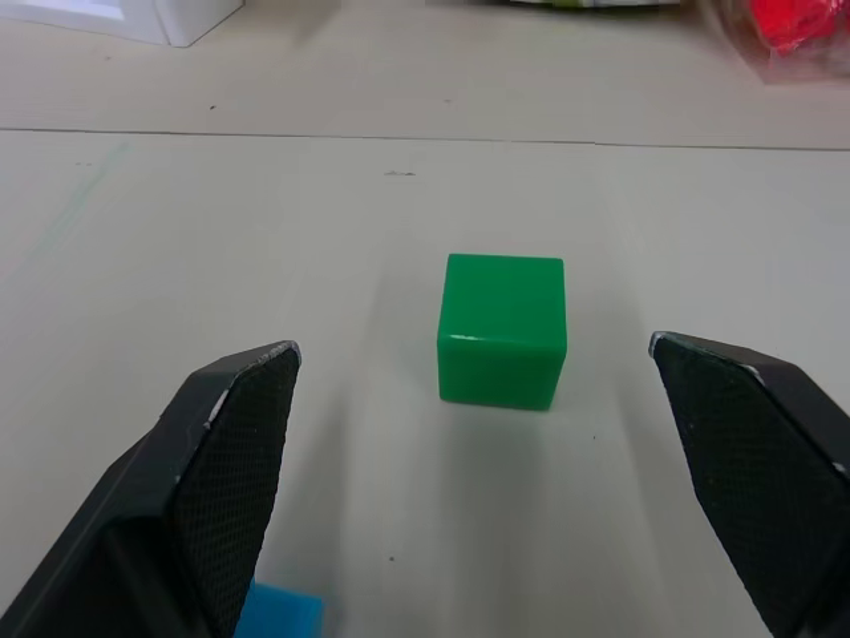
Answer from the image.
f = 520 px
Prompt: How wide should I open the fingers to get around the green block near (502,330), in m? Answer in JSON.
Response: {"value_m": 0.028}

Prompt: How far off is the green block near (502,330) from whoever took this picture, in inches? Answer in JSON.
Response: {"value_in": 4.5}

